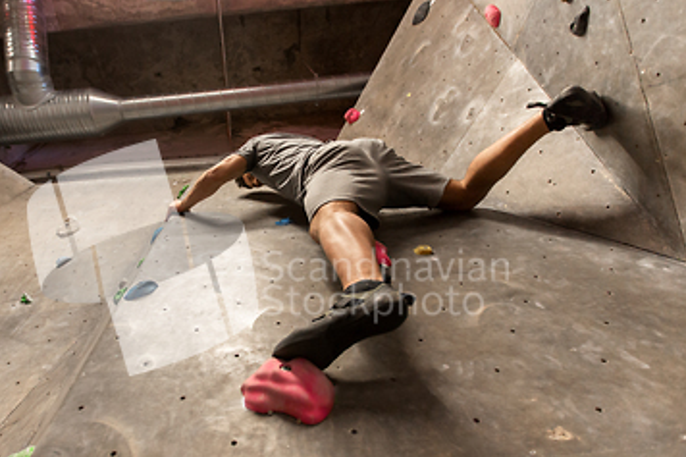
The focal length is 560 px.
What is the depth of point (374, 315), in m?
1.00
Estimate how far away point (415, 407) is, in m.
0.99
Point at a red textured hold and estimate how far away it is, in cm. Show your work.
Pixel: (290, 390)
Opposite edges: (243, 384), (334, 398)
Span in pixels = √((334 − 243)² + (398 − 384)²) = 92 px
Actual span ≈ 16.3 cm
Depth = focal length × actual span ÷ span in pixels = 560 × 16.3 ÷ 92 = 99.2 cm
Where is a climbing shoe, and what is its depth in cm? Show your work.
Pixel: (347, 322)
Opposite edges: (278, 357), (407, 294)
Span in pixels = √((407 − 278)² + (357 − 294)²) = 144 px
Actual span ≈ 25.9 cm
Depth = focal length × actual span ÷ span in pixels = 560 × 25.9 ÷ 144 = 100.7 cm
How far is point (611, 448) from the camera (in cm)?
87.7
